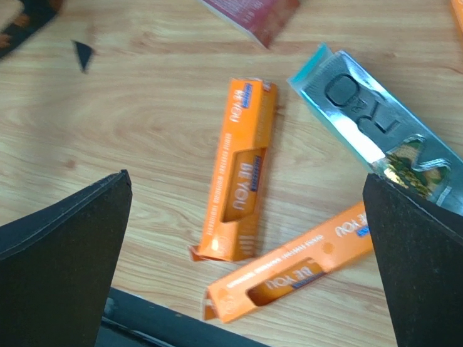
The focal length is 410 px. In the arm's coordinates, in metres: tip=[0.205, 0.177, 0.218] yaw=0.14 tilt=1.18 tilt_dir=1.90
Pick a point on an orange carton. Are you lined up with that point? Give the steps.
Orange carton: pixel (336, 242)
Where the gripper would land if lowered vertically: (344, 213)
Error right in the picture: about -0.008 m
Error up in the picture: about -0.021 m
Picture right, in the arm's axes = (cos(yaw), sin(yaw)) = (cos(0.14), sin(0.14)) = (0.990, 0.140)
Picture up, in the arm's axes = (-sin(yaw), cos(yaw)) = (-0.140, 0.990)
Move = error right * picture right + error up * picture up = -0.008 * (0.990, 0.140) + (-0.021) * (-0.140, 0.990) = (-0.005, -0.022) m
New position = tip + move = (0.205, 0.177) + (-0.005, -0.022) = (0.200, 0.155) m
Distance to move = sqrt((-0.005)^2 + (-0.022)^2) = 0.023 m
Lined up (within 0.02 m)? 0.023 >= 0.02, so no
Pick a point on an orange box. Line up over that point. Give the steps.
Orange box: pixel (228, 243)
Where the gripper would land if lowered vertically: (344, 213)
Error right in the picture: about -0.096 m
Error up in the picture: about -0.021 m
Picture right, in the arm's axes = (cos(yaw), sin(yaw)) = (cos(0.14), sin(0.14)) = (0.990, 0.140)
Picture up, in the arm's axes = (-sin(yaw), cos(yaw)) = (-0.140, 0.990)
Move = error right * picture right + error up * picture up = -0.096 * (0.990, 0.140) + (-0.021) * (-0.140, 0.990) = (-0.092, -0.034) m
New position = tip + move = (0.205, 0.177) + (-0.092, -0.034) = (0.113, 0.143) m
Distance to move = sqrt((-0.092)^2 + (-0.034)^2) = 0.098 m
Lined up already (within 0.02 m)? 0.098 >= 0.02, so no
